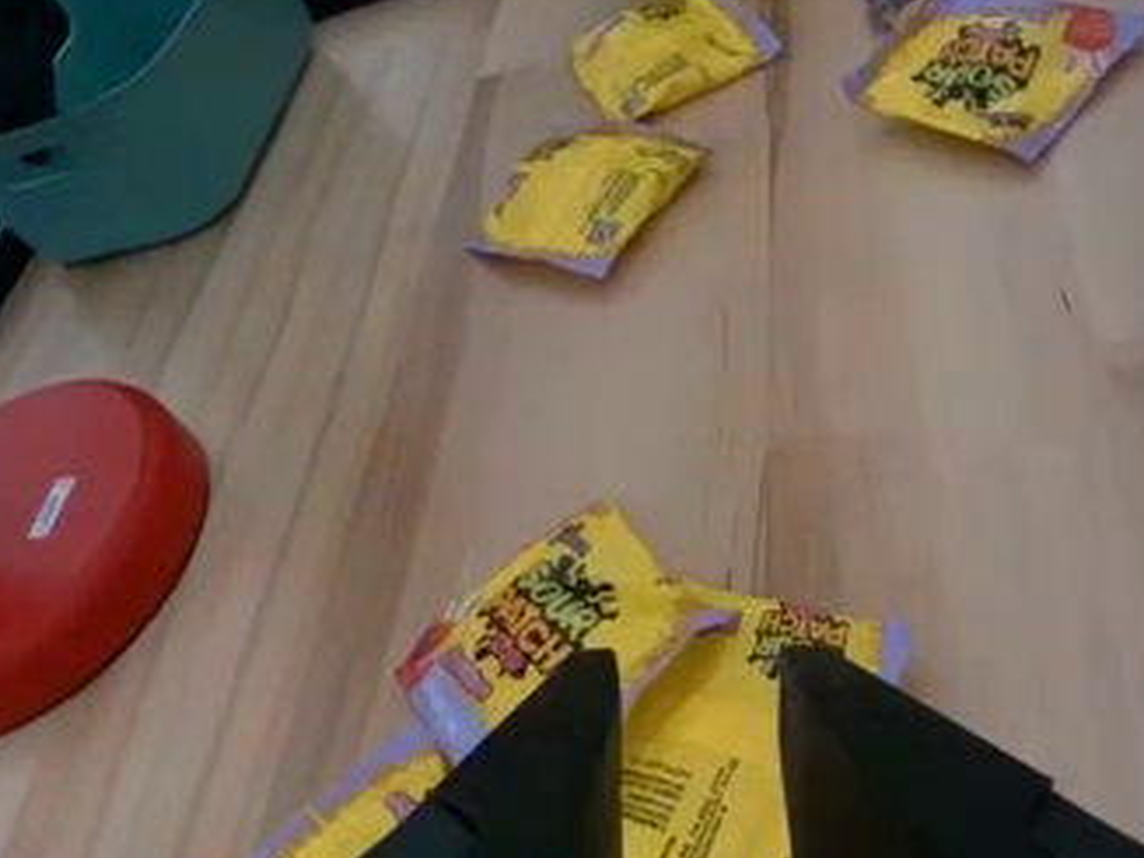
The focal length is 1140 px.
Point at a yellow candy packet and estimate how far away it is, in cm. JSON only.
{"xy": [680, 43], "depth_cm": 47.0}
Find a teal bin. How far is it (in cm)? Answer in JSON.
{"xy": [120, 176], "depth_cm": 50.3}
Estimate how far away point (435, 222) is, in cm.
46.7
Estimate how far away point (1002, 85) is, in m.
0.380
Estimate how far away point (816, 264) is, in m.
0.371
